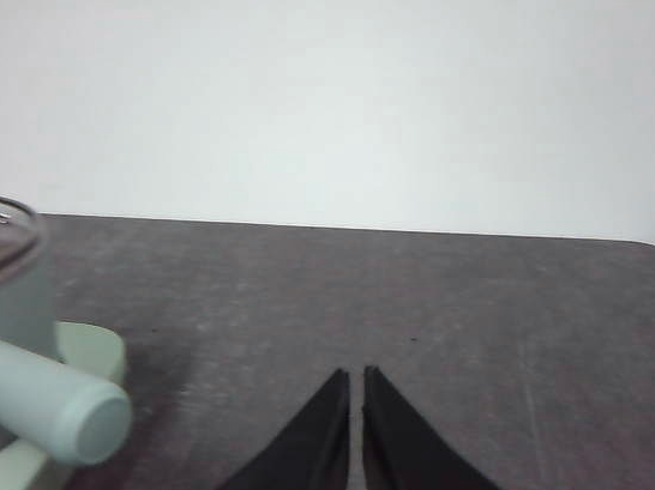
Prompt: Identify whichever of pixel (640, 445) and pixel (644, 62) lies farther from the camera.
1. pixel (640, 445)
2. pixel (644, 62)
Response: 2. pixel (644, 62)

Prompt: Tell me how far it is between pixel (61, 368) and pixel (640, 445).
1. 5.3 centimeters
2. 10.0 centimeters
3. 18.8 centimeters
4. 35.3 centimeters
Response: 4. 35.3 centimeters

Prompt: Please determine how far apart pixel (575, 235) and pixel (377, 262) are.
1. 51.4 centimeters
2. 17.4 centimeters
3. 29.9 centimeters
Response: 3. 29.9 centimeters

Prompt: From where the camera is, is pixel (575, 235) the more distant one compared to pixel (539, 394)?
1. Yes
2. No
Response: 1. Yes

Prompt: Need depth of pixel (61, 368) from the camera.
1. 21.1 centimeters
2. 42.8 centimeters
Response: 1. 21.1 centimeters

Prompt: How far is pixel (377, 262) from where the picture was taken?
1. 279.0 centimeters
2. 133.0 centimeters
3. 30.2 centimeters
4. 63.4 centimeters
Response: 4. 63.4 centimeters

